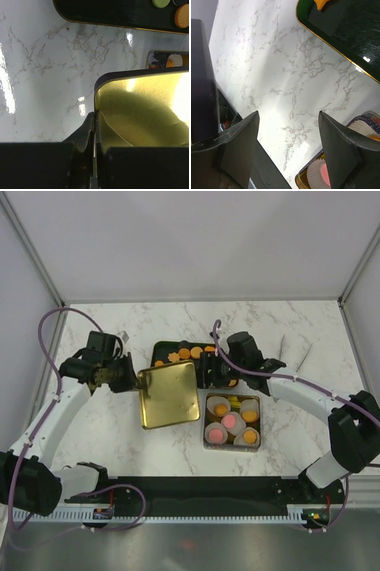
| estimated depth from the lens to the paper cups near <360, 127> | 225 millimeters. |
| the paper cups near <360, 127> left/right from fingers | 105 millimeters to the right. |
